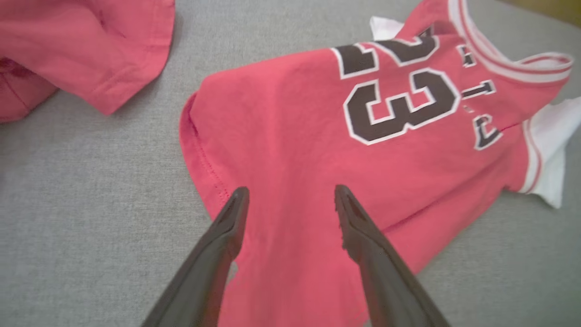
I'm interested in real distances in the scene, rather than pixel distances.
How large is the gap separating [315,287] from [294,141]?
0.313 ft

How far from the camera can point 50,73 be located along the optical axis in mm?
133

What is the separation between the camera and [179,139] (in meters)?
0.158

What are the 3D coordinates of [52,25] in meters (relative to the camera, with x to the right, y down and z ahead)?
(-0.157, -0.098, 0.135)

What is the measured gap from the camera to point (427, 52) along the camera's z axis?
6.19 inches

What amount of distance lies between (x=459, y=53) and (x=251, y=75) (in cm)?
15.8

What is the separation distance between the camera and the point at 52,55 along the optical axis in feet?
0.432

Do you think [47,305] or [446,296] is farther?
[446,296]

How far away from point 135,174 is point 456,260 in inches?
10.11

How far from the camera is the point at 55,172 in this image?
14.9 cm

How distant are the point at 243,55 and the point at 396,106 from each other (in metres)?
0.139

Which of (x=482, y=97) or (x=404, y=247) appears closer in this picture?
(x=404, y=247)

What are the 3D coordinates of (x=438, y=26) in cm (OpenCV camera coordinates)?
(12.7, -12.5, 18.2)

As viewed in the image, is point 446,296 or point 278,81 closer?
point 278,81

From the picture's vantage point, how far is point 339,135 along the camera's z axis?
6.14 inches

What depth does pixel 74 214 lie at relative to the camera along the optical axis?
0.472 feet

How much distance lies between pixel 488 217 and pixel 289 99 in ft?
0.657

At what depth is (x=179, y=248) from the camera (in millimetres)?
149

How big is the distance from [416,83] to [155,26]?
0.709ft

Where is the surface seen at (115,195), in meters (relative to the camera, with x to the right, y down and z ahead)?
(-0.121, 0.016, 0.151)

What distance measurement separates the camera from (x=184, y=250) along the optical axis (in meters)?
0.149
